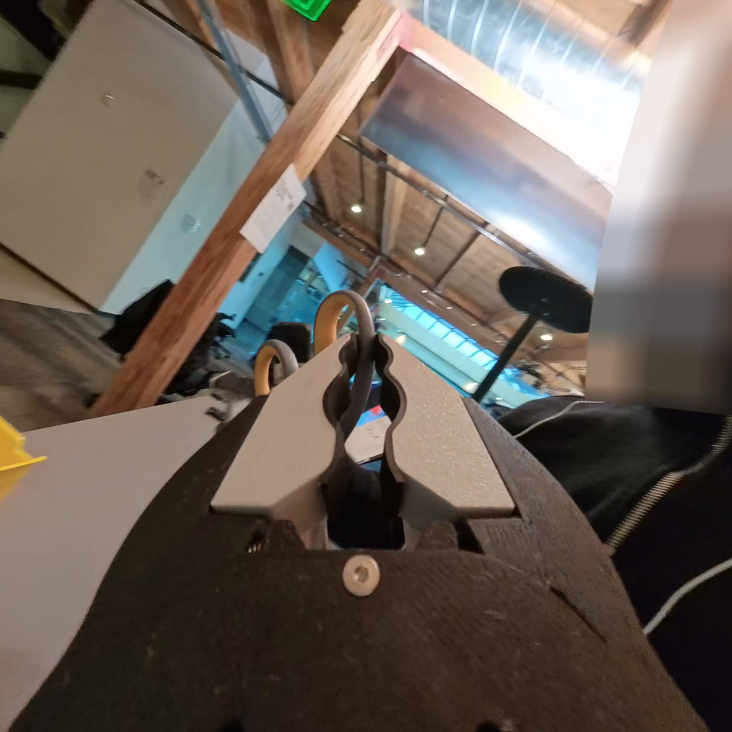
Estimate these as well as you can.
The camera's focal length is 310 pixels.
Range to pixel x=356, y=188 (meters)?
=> 4.936
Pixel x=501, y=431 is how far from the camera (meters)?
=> 0.083
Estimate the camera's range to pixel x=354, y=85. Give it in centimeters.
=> 161.2
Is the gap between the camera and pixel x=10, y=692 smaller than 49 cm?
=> Yep
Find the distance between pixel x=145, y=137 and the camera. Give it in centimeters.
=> 346.6
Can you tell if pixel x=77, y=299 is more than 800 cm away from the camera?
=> Nope
